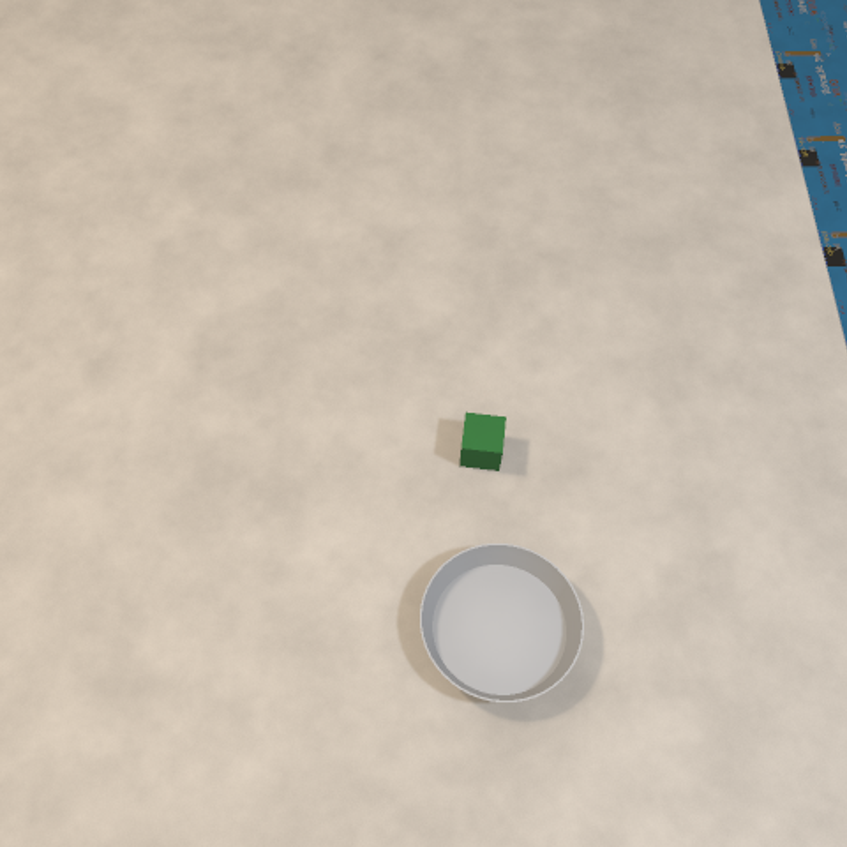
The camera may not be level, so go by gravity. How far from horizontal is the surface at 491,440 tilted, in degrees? 0
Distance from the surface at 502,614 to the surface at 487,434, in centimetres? 14.3
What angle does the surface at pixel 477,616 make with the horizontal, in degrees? 0
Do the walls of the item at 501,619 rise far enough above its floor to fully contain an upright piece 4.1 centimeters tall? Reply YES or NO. NO
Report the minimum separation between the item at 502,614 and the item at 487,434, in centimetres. 7.4
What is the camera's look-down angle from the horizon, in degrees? 62
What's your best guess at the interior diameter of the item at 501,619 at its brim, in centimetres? 11.7
